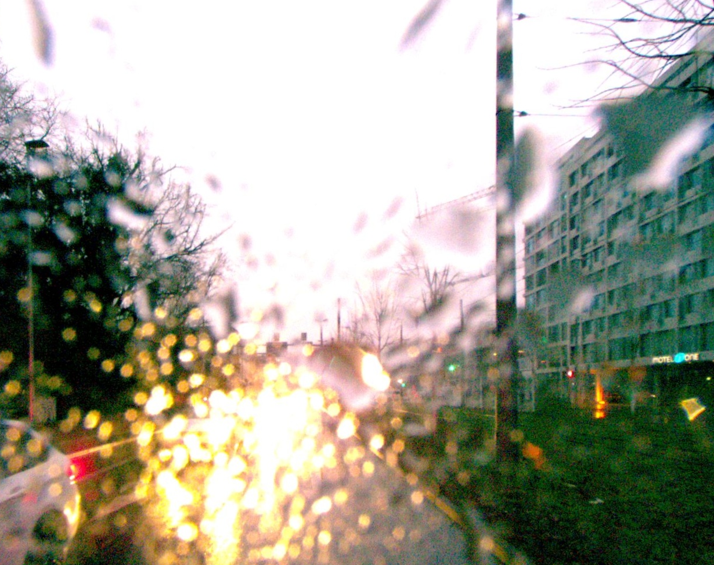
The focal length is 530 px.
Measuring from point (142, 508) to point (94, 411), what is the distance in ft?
50.4

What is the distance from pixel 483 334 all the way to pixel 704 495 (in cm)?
3692

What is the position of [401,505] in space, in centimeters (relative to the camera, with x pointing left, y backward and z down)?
(-63, -724, 317)

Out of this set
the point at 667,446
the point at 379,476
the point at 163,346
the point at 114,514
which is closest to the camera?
the point at 114,514

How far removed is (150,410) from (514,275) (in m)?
24.2

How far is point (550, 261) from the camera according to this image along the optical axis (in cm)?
8602

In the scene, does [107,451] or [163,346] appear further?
[163,346]

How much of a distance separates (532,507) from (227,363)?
197 ft

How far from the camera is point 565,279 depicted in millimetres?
81074

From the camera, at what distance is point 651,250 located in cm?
5933

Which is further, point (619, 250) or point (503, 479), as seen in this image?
point (619, 250)

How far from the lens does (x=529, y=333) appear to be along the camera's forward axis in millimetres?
34915

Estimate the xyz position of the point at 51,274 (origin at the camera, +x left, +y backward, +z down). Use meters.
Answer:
(10.64, -17.77, -0.34)

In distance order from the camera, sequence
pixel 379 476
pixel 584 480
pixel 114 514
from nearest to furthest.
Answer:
pixel 114 514 → pixel 584 480 → pixel 379 476

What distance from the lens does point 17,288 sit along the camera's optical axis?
15.3 m

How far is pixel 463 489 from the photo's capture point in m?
7.88

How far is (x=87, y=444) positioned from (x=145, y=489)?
8.89 metres

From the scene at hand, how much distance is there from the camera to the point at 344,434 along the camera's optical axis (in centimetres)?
1915

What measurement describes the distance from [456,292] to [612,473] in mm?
5921

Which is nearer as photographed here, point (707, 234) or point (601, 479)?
point (601, 479)

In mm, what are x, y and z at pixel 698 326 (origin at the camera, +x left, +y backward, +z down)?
(-30132, -51065, 4379)

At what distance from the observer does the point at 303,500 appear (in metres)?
7.75

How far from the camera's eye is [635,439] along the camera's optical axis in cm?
1572
